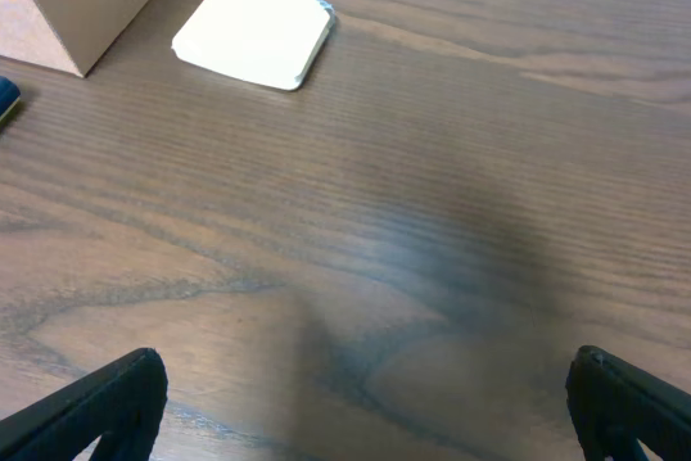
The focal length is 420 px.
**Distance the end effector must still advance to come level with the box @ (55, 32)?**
Approximately 163 millimetres.

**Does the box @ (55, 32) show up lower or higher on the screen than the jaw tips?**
Higher.

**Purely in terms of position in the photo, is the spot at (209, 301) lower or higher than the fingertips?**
Higher.

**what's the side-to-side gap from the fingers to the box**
160 millimetres to the left.

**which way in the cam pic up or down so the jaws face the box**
Up.

